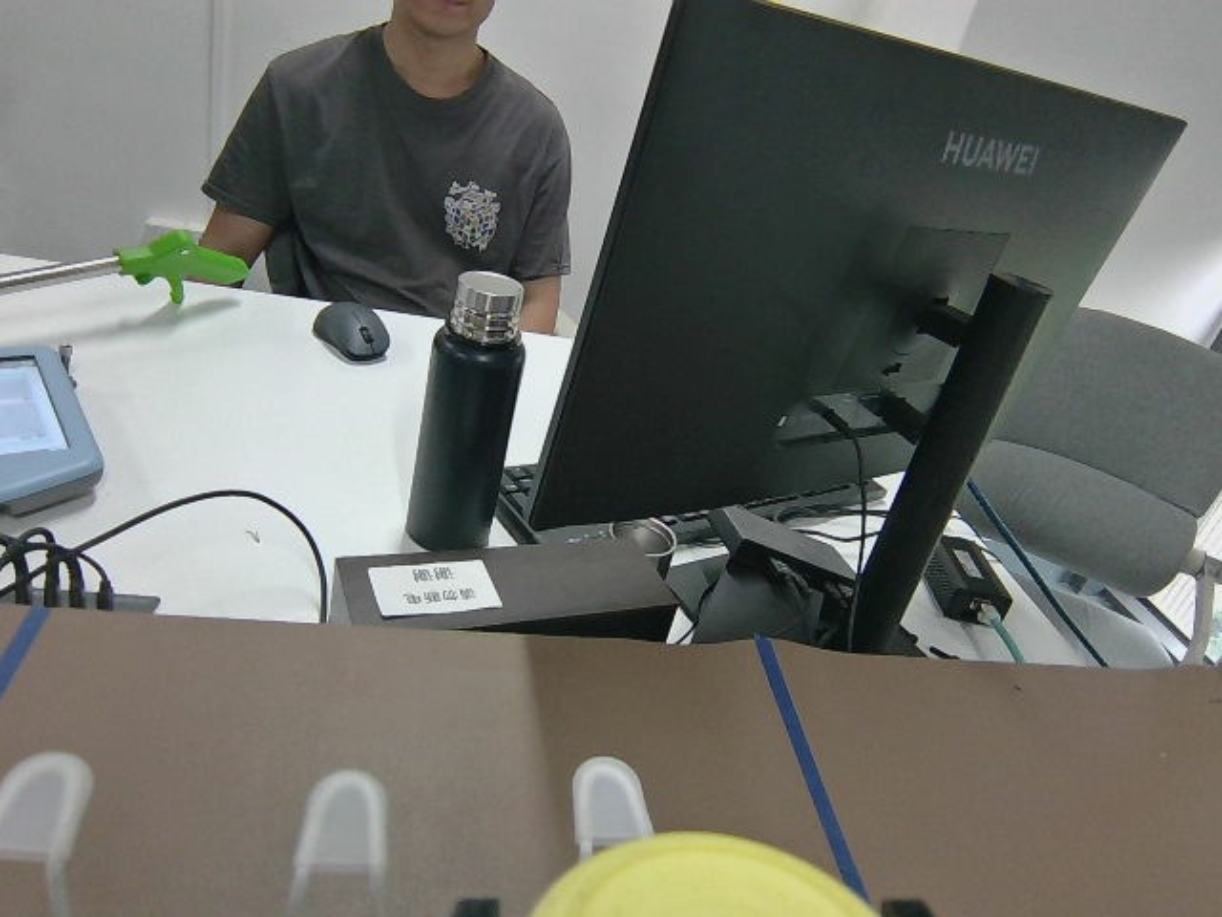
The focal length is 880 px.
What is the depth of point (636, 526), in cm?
72.4
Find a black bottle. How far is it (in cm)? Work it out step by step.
Pixel: (478, 362)
Edges: (425, 404), (511, 421)
Size in pixels = sqrt((511 - 425)^2 + (421 - 404)^2) = 88 px
Physical size ≈ 6.6 cm
Distance = focal length * physical size / size in pixels = 880 * 6.6 / 88 = 66.0 cm
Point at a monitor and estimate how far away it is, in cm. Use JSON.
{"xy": [833, 180], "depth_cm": 49.7}
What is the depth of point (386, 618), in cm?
54.9
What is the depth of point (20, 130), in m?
1.979
